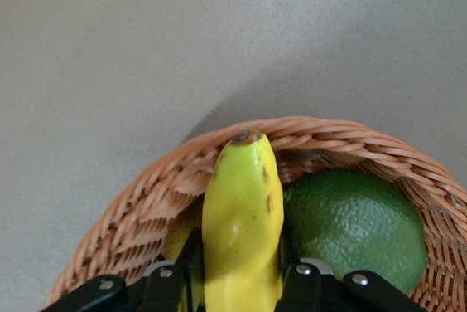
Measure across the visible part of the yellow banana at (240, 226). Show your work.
Physical size ≈ 3.6 cm
Endpoints: (202, 226), (281, 226)
Size in the image = 281 - 202 = 79 px
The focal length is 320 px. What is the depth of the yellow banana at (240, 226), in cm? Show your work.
Depth = focal length * physical size / size in the image = 320 * 3.6 / 79 = 14.6 cm
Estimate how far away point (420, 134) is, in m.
0.23
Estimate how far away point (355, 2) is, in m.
0.22
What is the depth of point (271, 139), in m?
0.16
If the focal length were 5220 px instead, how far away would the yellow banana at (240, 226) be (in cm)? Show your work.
Depth = focal length * physical size / size in the image = 5220 * 3.6 / 79 = 237.9 cm
